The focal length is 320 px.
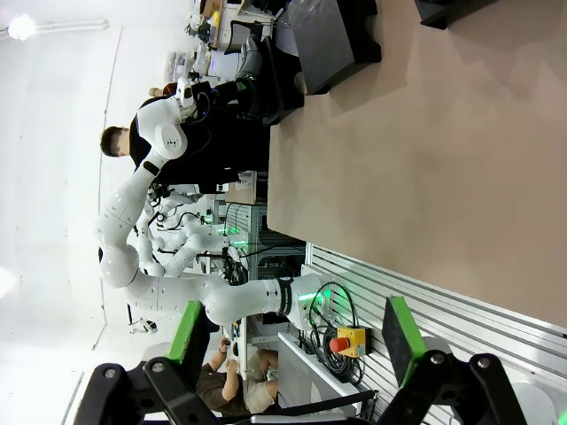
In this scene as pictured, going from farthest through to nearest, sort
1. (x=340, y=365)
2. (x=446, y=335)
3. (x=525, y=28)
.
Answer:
1. (x=340, y=365)
2. (x=446, y=335)
3. (x=525, y=28)

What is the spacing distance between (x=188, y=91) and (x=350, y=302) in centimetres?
75.7

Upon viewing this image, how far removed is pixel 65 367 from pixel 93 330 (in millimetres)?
1055

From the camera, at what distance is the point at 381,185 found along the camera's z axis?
0.556 meters

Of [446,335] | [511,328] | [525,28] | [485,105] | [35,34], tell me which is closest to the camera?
[525,28]

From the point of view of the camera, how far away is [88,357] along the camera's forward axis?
3.684 metres

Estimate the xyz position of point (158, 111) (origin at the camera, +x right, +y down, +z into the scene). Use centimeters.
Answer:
(-35.6, -30.3, 82.0)

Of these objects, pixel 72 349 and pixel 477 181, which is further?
pixel 72 349

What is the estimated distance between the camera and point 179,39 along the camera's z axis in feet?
15.666

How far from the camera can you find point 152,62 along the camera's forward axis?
4.633 metres

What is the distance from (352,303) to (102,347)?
4.584m

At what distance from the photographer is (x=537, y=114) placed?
262 mm

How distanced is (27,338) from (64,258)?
67.21 inches

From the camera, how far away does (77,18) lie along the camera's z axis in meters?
3.980

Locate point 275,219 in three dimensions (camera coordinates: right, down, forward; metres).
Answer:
(-0.030, 0.000, 1.121)

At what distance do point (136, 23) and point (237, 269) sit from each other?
4932mm

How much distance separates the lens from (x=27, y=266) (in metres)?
3.959

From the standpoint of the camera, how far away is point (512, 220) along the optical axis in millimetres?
305

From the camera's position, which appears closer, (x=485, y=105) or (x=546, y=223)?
(x=546, y=223)

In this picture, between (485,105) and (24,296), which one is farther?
(24,296)

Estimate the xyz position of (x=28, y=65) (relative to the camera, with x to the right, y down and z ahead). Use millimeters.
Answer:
(-4384, -2623, 3743)

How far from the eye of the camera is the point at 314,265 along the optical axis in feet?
3.750

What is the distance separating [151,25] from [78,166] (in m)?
2.726
